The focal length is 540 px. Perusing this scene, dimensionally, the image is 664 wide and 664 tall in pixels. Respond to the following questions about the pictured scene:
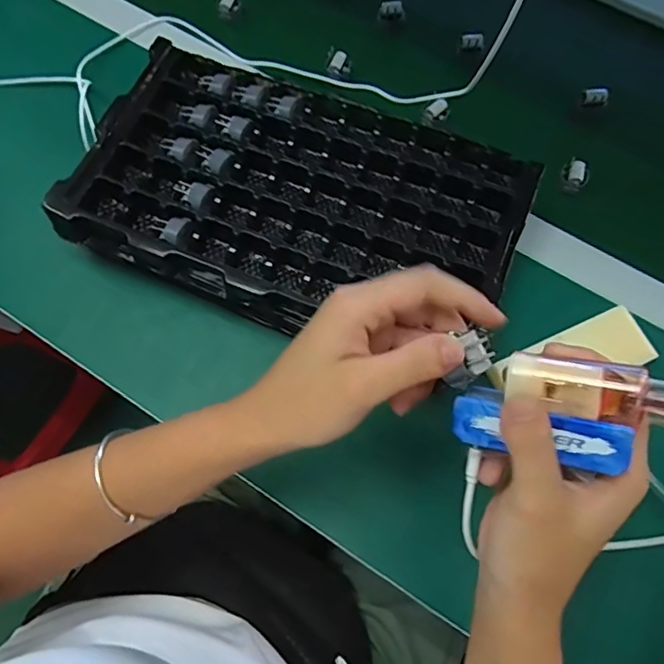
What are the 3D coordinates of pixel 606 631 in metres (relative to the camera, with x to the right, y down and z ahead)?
(0.205, 0.223, 0.401)

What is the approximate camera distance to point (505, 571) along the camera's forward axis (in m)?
0.259

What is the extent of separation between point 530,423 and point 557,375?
26mm

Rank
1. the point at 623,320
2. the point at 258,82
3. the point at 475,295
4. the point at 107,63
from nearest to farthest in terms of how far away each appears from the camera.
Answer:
the point at 475,295 < the point at 623,320 < the point at 258,82 < the point at 107,63

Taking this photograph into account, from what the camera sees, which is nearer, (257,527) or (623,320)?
(623,320)

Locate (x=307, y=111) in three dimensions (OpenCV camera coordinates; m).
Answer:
(-0.022, -0.197, 0.480)

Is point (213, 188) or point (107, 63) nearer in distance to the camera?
point (213, 188)

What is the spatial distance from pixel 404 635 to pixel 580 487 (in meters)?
0.339

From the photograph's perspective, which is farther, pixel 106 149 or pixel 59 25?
pixel 59 25

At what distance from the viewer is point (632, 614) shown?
0.399 metres

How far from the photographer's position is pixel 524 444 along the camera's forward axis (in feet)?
0.796

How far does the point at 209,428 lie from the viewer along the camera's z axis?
0.947 ft

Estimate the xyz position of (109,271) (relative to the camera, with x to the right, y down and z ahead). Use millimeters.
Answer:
(-200, -55, 484)

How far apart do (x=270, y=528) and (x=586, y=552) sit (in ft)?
1.359

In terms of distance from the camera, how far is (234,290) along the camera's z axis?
0.423m

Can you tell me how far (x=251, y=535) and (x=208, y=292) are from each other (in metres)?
0.307

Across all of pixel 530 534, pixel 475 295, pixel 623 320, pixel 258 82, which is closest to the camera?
pixel 530 534

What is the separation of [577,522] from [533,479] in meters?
0.031

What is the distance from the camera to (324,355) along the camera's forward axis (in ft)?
0.858

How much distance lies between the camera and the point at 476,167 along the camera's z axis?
1.500 ft

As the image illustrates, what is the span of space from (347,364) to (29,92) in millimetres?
509

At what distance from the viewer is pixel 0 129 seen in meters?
0.543

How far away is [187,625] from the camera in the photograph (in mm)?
380
